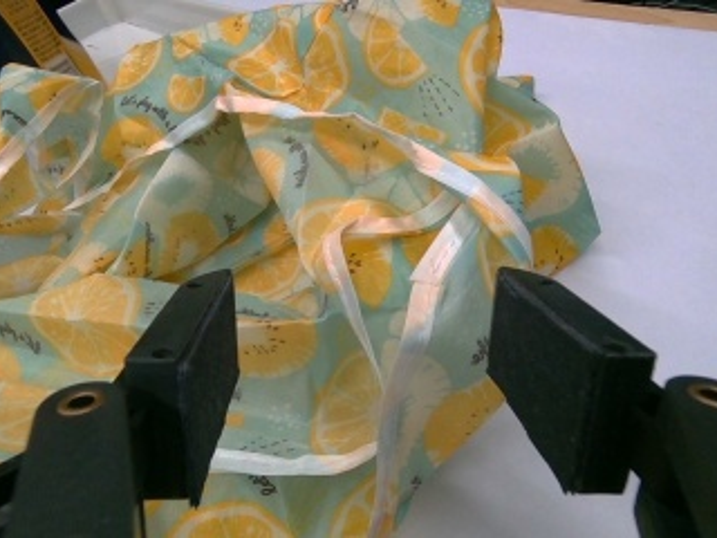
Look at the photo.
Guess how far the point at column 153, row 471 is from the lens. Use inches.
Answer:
2.7
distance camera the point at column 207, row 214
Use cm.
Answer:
23.2
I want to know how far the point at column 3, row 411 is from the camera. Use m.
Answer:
0.144
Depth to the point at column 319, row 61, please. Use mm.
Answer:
211
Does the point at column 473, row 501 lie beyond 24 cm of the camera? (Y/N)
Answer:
N
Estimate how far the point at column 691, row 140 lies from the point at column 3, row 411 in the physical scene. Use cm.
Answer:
33.2
